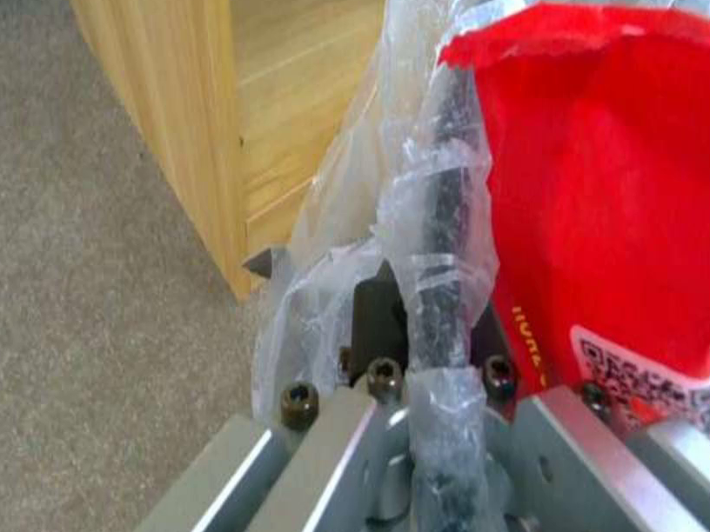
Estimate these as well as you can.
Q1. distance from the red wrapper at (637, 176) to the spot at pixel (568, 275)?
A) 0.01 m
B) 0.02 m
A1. B)

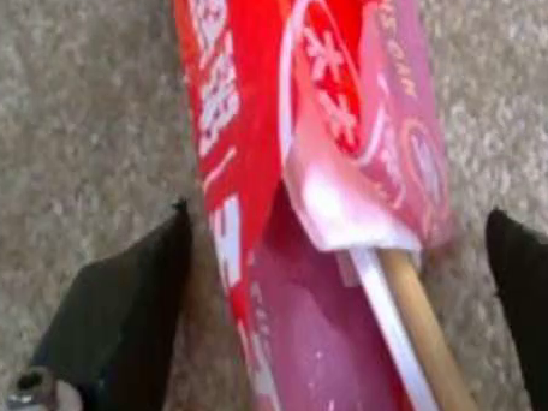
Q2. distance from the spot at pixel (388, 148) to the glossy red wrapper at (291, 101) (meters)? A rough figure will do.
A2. 0.02 m.

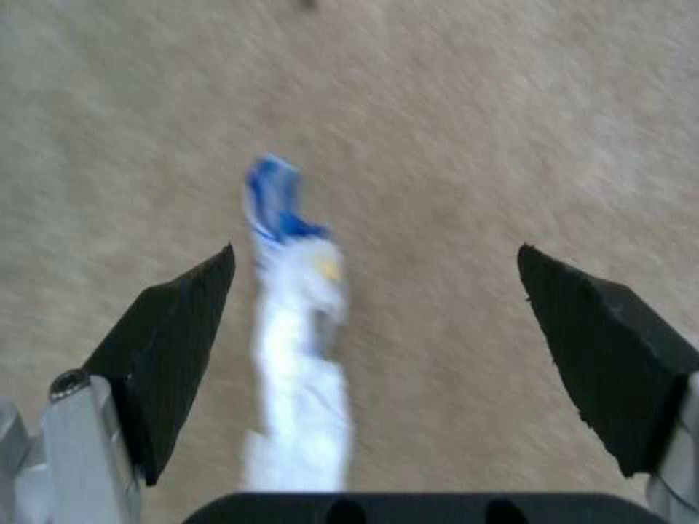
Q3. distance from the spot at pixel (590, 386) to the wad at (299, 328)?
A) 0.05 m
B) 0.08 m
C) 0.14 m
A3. C)

